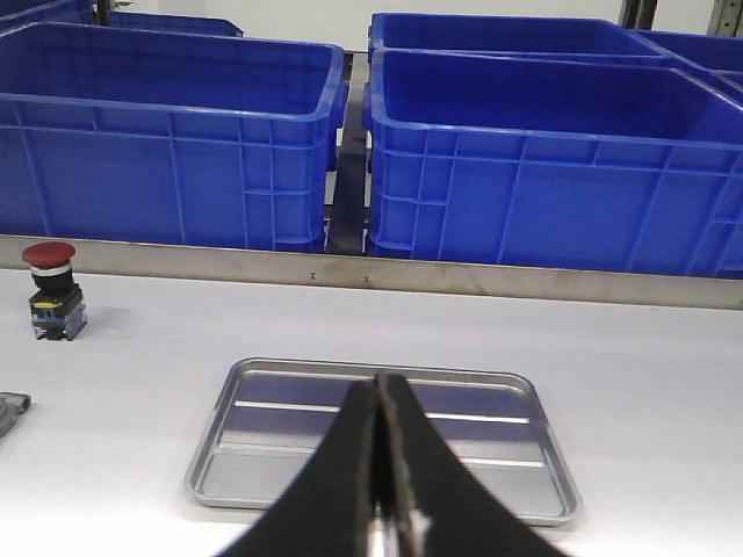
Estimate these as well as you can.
Gripper tips nearest to the red-capped push button located at x=48, y=254 or the silver-grey metal tray located at x=276, y=405? Use a full sentence.
Comparing the red-capped push button located at x=48, y=254 with the silver-grey metal tray located at x=276, y=405, the fingertips are nearer to the silver-grey metal tray.
